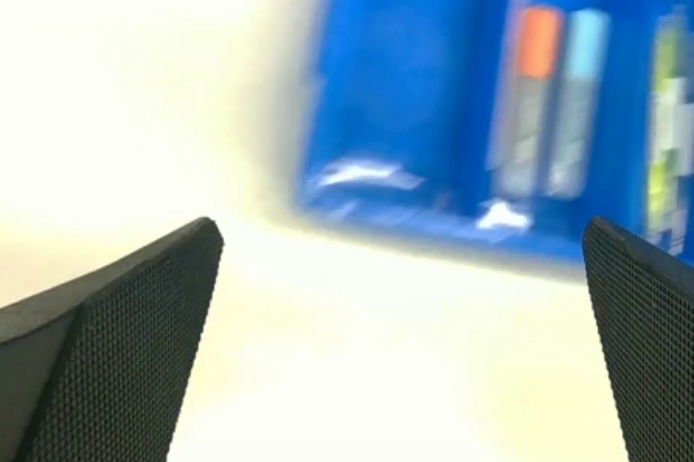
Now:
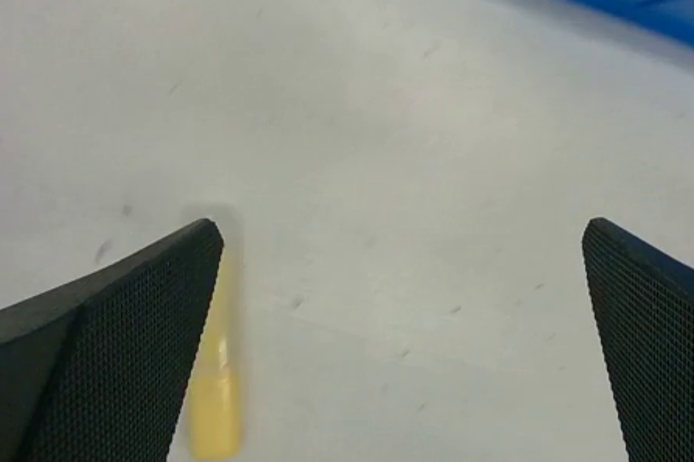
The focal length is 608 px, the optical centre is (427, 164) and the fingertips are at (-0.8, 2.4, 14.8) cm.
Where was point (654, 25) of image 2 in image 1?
[476, 240]
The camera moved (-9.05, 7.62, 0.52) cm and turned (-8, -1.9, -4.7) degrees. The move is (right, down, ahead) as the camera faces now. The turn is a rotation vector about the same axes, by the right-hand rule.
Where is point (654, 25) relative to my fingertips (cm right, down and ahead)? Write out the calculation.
Match in image 1: (476, 240)
Lens distortion: small
With the camera's turn undone = (476, 240) rotated by (8, 1.9, 4.7) degrees = (493, 159)
Shift in x = 493 - 654 = -161 px
Pixels from centre = 493 - 427 = 66 px
Depth = (focal length * move right - pixels from centre * move ahead) / shift = (608 * (-9.05) - 66 * 0.52) / (-161) = (-5502.4 - 34.32) / (-161) = -5536.72 / (-161) = 34.4 cm
Right of the camera = (x - centre x) * depth / focal length = (654 - 427) * 34.4 / 608 = 12.8 cm
Down from the camera = (y - centre y) * depth / focal length = (25 - 164) * 34.4 / 608 = -7.9 cm
Offset = (right, down, depth) - fingertips = (12.8, -7.9, 34.4) - (-0.8, 2.4, 14.8) = (13.6, -10.3, 19.6) cm
Between the fingers? no
